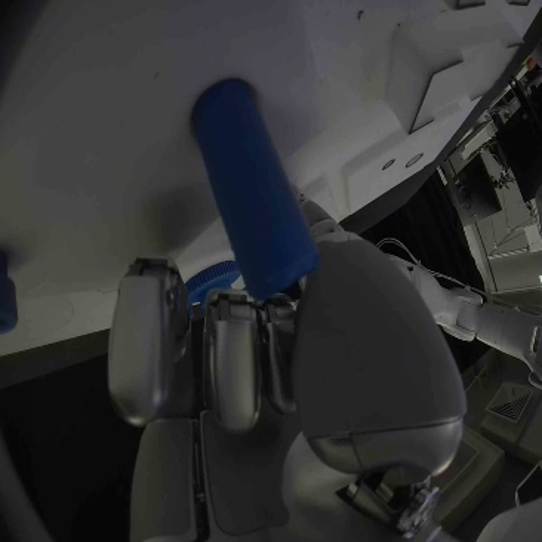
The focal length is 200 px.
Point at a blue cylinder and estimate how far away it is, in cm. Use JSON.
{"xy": [273, 245], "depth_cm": 3.3}
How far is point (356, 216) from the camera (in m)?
0.344
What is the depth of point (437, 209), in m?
1.215
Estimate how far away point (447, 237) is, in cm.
116.7
